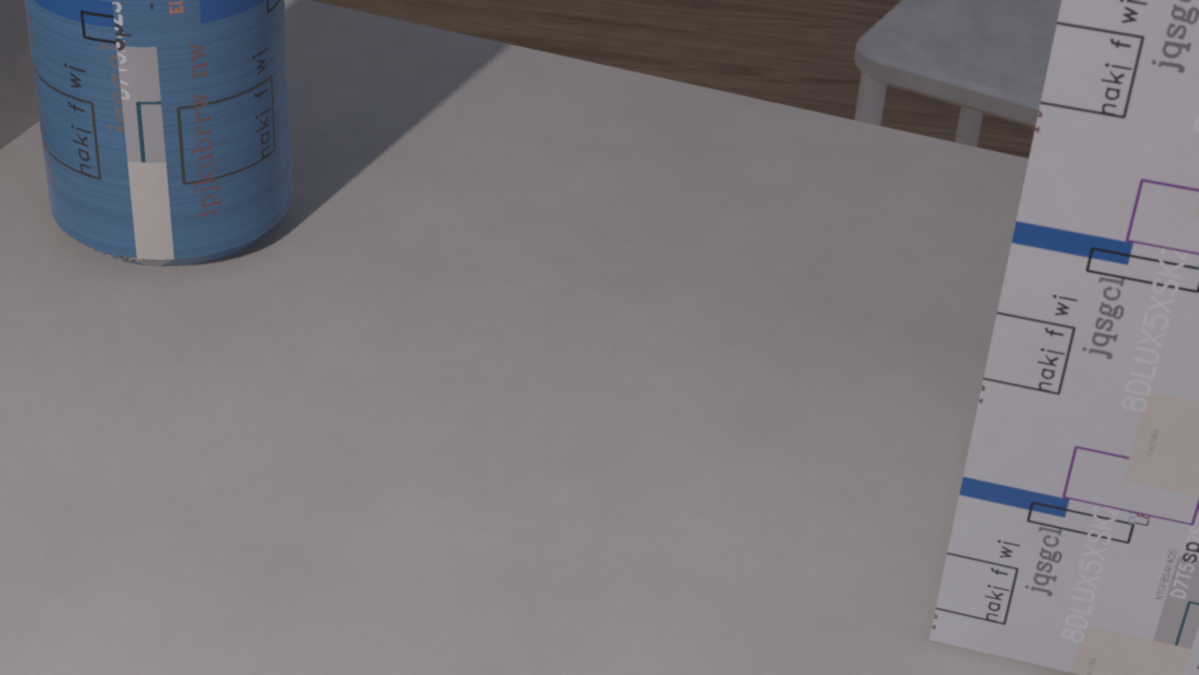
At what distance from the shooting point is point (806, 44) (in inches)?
119.67

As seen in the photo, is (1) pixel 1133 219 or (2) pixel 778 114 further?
(2) pixel 778 114

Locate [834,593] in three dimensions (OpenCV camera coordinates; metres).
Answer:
(0.051, 0.056, 0.423)

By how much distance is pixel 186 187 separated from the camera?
1.628 ft

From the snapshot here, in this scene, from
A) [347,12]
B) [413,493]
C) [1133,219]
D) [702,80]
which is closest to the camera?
[1133,219]

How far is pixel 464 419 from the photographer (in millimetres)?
467

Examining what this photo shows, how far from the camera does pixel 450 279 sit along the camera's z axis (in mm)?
517

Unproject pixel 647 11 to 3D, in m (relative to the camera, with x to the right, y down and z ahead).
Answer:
(0.078, -0.523, 3.106)

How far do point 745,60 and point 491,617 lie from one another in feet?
8.62

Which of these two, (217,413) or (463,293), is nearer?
(217,413)

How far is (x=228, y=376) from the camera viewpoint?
476 mm

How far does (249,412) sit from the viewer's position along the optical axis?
18.29 inches

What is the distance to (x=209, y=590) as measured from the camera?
0.41 m

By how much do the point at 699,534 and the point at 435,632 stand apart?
6.7cm

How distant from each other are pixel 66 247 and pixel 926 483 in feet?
0.78

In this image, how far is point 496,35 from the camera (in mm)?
3006

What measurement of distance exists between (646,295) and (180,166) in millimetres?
126

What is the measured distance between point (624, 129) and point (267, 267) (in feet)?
0.42

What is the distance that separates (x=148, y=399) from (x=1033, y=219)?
0.22m

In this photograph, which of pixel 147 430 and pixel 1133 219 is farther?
pixel 147 430

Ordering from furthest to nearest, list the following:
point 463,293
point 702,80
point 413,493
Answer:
point 702,80 → point 463,293 → point 413,493

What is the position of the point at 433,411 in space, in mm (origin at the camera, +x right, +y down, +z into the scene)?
(-40, 18, 469)

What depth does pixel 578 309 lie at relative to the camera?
0.51 meters
